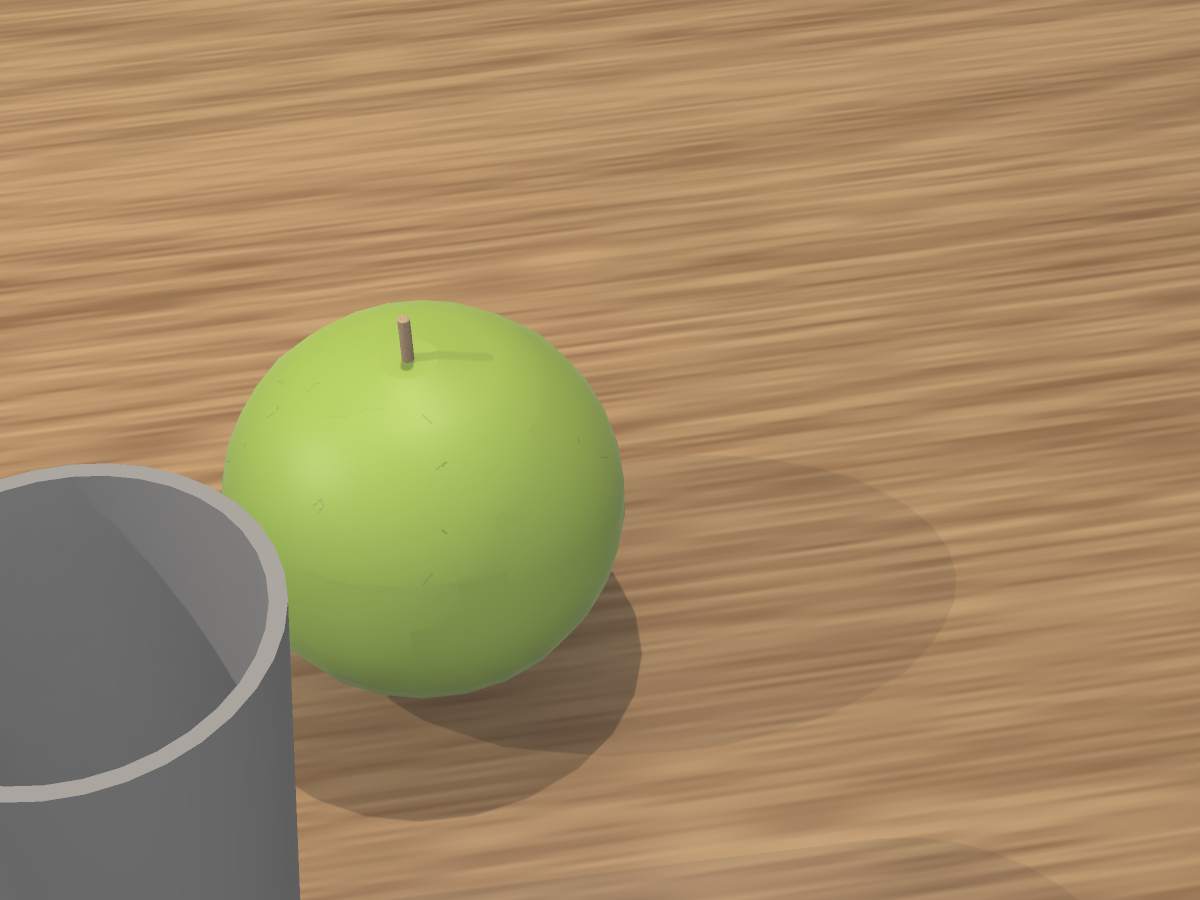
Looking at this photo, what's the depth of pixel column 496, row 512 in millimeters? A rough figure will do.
463
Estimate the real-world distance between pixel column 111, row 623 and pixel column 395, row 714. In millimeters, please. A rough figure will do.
103
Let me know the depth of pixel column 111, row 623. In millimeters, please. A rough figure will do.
419
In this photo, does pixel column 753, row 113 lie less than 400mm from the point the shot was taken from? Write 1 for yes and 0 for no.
0
